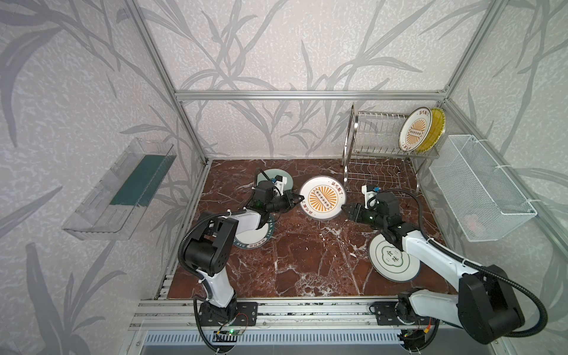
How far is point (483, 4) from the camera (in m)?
0.74
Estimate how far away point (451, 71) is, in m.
0.90
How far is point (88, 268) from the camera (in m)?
0.60
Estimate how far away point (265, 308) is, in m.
0.77
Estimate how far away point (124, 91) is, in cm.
71.8
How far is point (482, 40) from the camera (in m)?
0.79
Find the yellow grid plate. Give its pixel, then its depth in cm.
(438, 119), 80.7 cm
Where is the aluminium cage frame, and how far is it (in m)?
(179, 95), 0.961 m
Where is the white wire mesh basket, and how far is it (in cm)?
(495, 211), 61.2 cm
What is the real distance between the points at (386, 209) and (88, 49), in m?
0.96
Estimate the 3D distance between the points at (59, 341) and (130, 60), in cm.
82.2
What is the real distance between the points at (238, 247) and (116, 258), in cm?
39.1
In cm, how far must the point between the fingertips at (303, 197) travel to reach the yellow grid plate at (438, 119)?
59.1
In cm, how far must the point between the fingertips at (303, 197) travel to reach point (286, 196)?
11.0
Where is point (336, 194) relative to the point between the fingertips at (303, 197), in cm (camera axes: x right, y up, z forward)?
13.7, 1.4, 0.0
